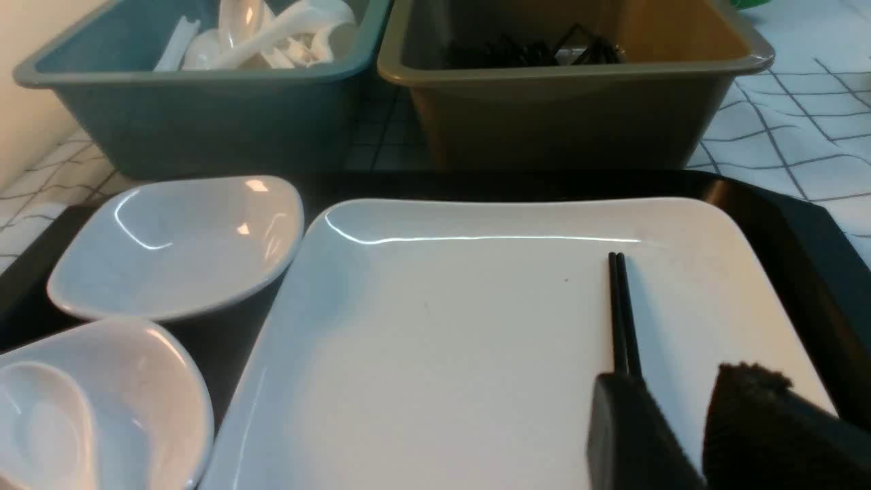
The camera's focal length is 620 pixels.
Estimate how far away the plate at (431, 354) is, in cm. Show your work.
Actual span: about 25.4 cm
Edge pixels: (255, 346), (799, 343)
Span in the image = sqrt((799 - 255)^2 + (346 - 343)^2) = 544 px
Distance = focal length * actual span / span in the image = 620 * 25.4 / 544 = 28.9 cm
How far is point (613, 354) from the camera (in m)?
0.305
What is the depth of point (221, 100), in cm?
39.5
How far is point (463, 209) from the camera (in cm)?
36.9
